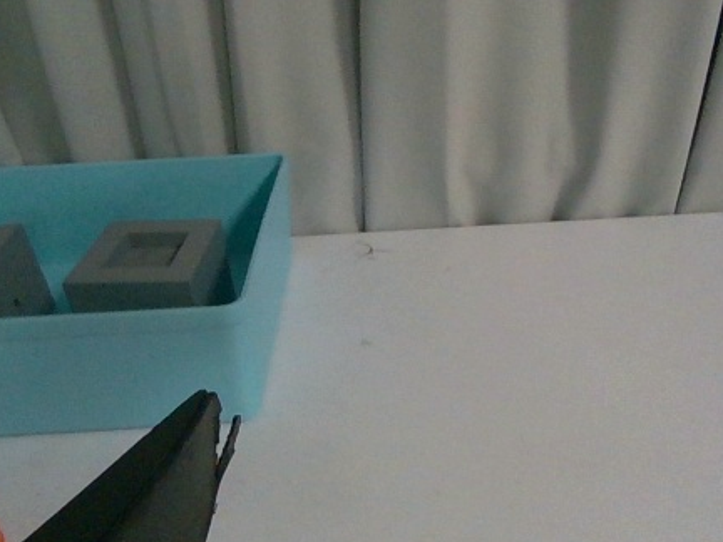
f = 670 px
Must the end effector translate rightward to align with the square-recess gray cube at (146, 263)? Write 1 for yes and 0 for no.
0
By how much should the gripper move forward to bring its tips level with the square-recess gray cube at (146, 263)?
34.0 cm.
